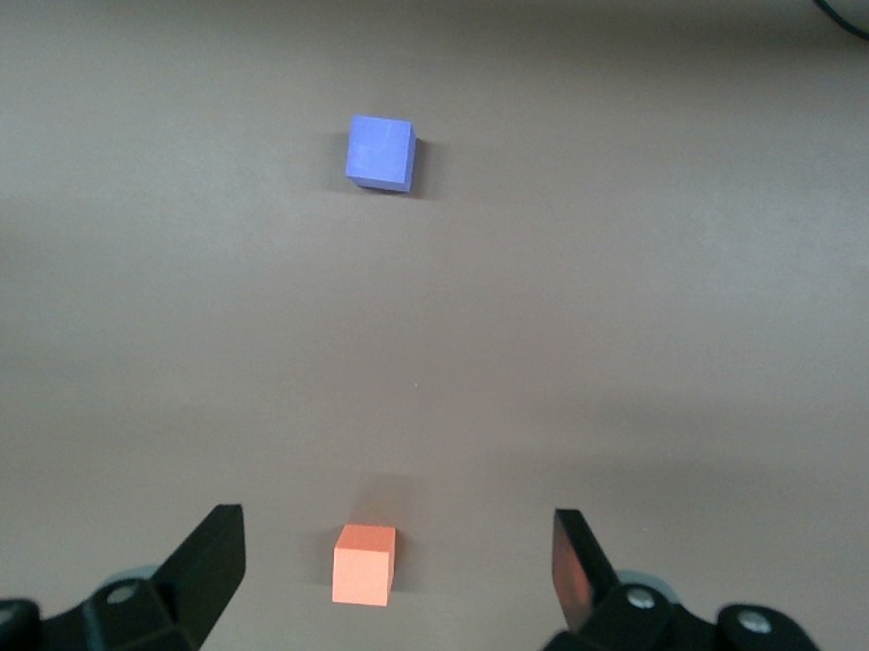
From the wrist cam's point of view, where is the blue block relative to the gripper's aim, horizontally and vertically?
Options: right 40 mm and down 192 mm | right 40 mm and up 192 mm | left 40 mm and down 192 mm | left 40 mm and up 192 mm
left 40 mm and up 192 mm

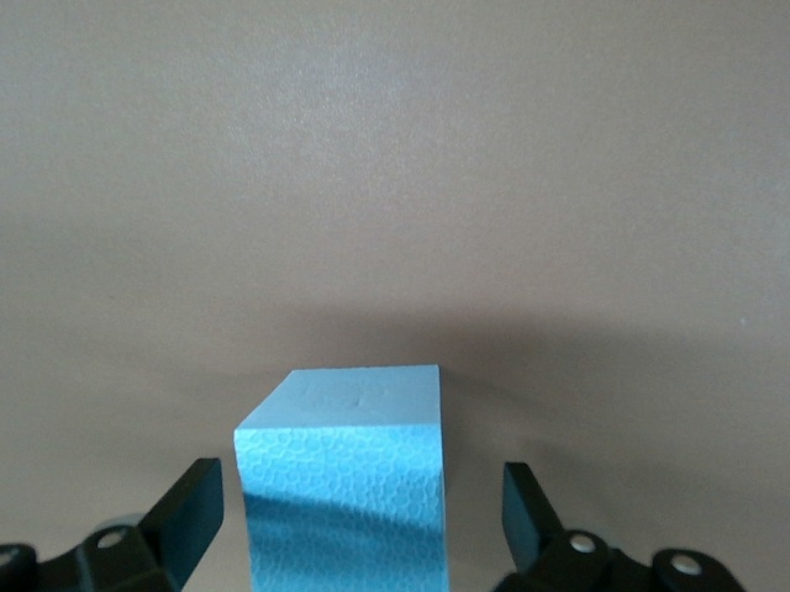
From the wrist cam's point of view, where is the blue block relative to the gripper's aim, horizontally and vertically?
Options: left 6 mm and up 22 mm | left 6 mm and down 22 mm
left 6 mm and up 22 mm

